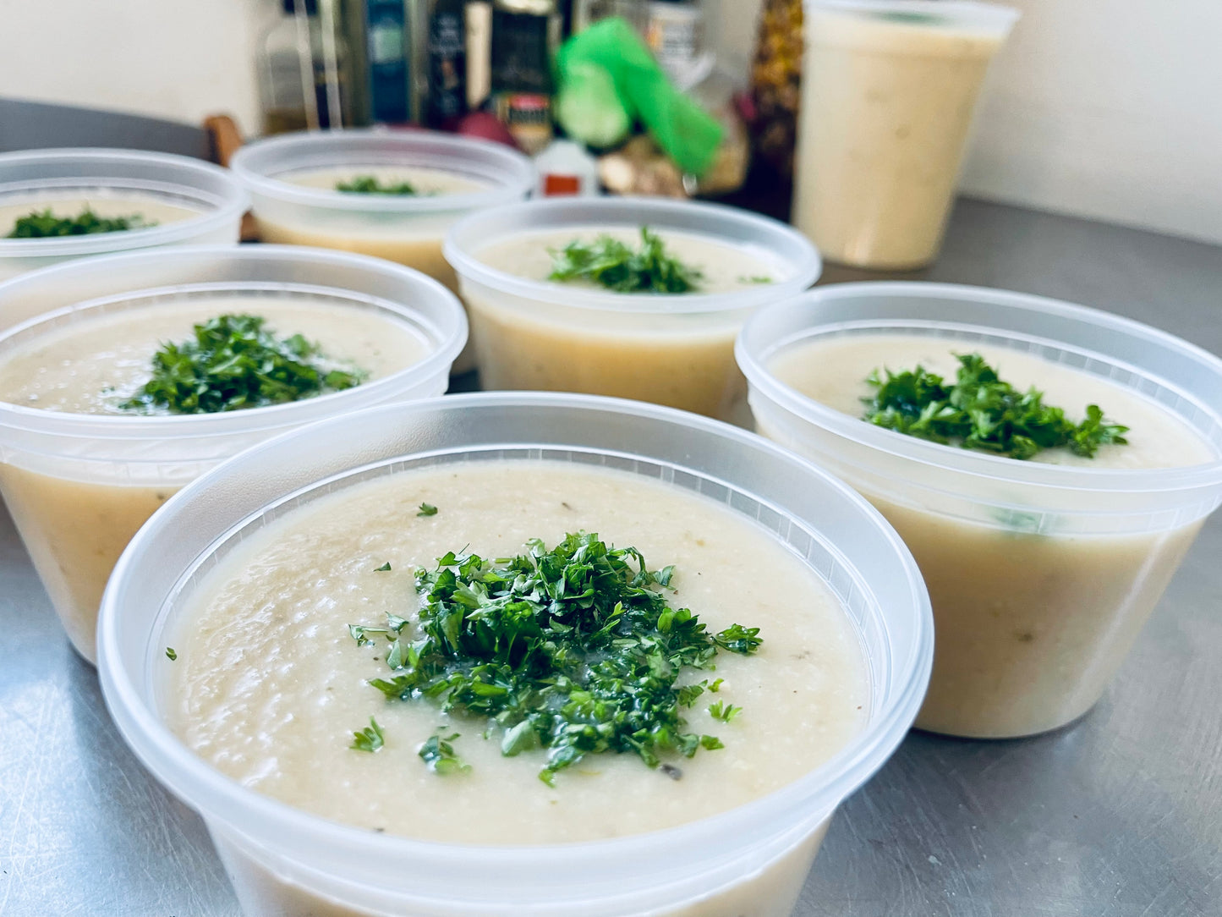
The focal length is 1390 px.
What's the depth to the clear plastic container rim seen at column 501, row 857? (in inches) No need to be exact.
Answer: Depth: 7 inches.
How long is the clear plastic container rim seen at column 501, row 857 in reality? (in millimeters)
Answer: It's about 118 millimeters long.
